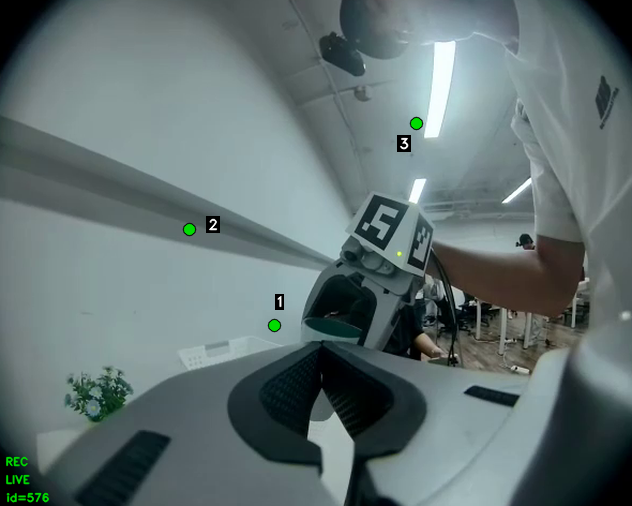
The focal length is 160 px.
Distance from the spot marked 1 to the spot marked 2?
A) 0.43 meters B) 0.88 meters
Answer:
B
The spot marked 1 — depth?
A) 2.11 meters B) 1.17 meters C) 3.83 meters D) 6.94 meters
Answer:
B
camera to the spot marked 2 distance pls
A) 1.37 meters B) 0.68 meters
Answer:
B
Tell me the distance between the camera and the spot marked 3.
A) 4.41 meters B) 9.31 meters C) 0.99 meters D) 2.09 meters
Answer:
D
